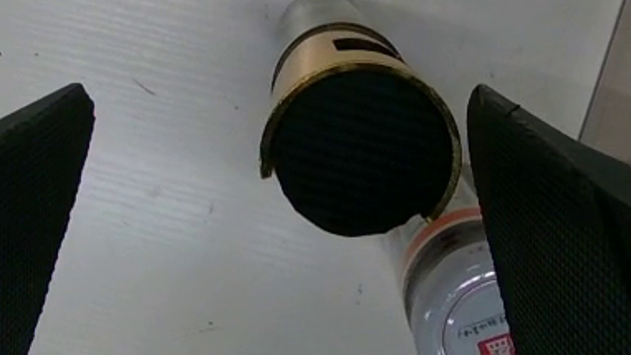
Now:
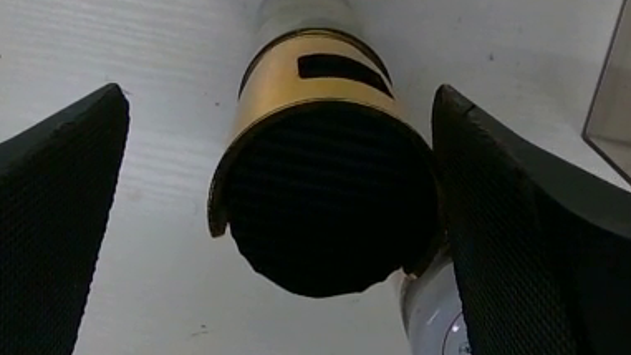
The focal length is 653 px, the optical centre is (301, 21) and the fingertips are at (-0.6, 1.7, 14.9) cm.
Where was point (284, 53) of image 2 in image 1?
[317, 40]
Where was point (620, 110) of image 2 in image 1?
[609, 128]
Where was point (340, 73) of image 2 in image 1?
[373, 50]
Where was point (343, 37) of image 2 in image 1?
[368, 32]
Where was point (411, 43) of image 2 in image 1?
[421, 58]
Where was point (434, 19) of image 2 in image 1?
[442, 37]
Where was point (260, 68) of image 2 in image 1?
[295, 54]
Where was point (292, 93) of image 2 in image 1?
[333, 59]
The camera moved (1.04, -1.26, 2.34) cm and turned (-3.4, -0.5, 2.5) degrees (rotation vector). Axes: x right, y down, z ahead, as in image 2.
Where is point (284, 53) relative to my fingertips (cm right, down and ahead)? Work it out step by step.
Match in image 1: (317, 40)
Lens distortion: small
Without the rotation = (317, 40) rotated by (3.4, 0.5, -2.5) degrees = (323, 0)
Shift in y = 0 - 53 = -53 px
Pixels from centre = 0 - 21 = -21 px
Depth = (focal length * move down - pixels from centre * move ahead) / shift = (653 * (-1.26) - (-21) * 2.34) / (-53) = (-822.78 - (-49.14)) / (-53) = -773.64 / (-53) = 14.6 cm
Right of the camera = (x - centre x) * depth / focal length = (284 - 301) * 14.6 / 653 = -0.4 cm
Down from the camera = (y - centre y) * depth / focal length = (53 - 21) * 14.6 / 653 = 0.7 cm
From the fingertips = (right, down, depth) - fingertips = (-0.4, 0.7, 14.6) - (-0.6, 1.7, 14.9) = (0.2, -1.0, -0.3) cm
Between the fingers? maybe
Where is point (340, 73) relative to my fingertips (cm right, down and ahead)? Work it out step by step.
Match in image 1: (373, 50)
Lens distortion: small
Without the rotation = (373, 50) rotated by (3.4, 0.5, -2.5) degrees = (379, 8)
Shift in y = 8 - 73 = -65 px
Pixels from centre = 8 - 21 = -13 px
Depth = (focal length * move down - pixels from centre * move ahead) / shift = (653 * (-1.26) - (-13) * 2.34) / (-65) = (-822.78 - (-30.42)) / (-65) = -792.36 / (-65) = 12.2 cm
Right of the camera = (x - centre x) * depth / focal length = (340 - 301) * 12.2 / 653 = 0.7 cm
Down from the camera = (y - centre y) * depth / focal length = (73 - 21) * 12.2 / 653 = 1.0 cm
From the fingertips = (right, down, depth) - fingertips = (0.7, 1.0, 12.2) - (-0.6, 1.7, 14.9) = (1.3, -0.7, -2.7) cm
Between the fingers? no
